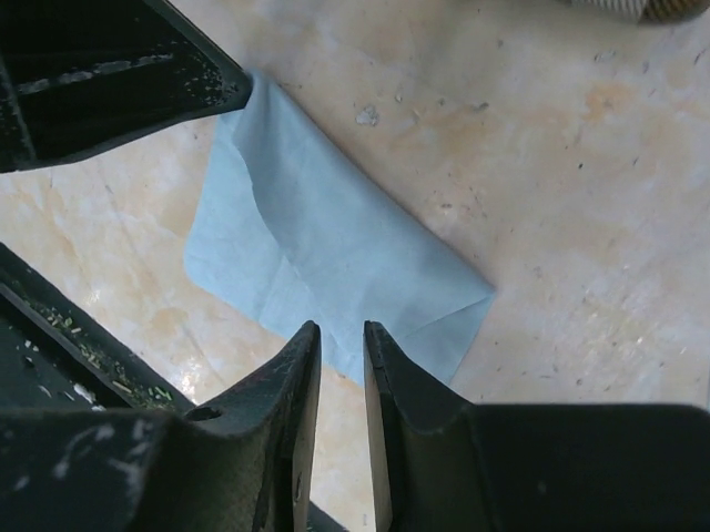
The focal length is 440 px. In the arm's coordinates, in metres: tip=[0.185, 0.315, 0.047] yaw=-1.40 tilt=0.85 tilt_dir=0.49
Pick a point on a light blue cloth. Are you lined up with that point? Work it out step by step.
Light blue cloth: at (296, 241)
Spot straight below the gripper: (373, 311)
Error right in the picture: about -0.035 m
Error up in the picture: about 0.028 m
Picture right, in the arm's axes = (cos(yaw), sin(yaw)) = (cos(-1.40), sin(-1.40)) = (0.170, -0.985)
Picture up, in the arm's axes = (-sin(yaw), cos(yaw)) = (0.985, 0.170)
Move = error right * picture right + error up * picture up = -0.035 * (0.170, -0.985) + 0.028 * (0.985, 0.170) = (0.022, 0.039) m
Goal = tip + move = (0.185, 0.315) + (0.022, 0.039) = (0.207, 0.354) m
Length of the move = sqrt(0.022^2 + 0.039^2) = 0.045 m
Lined up (within 0.02 m)? 0.045 >= 0.02, so no
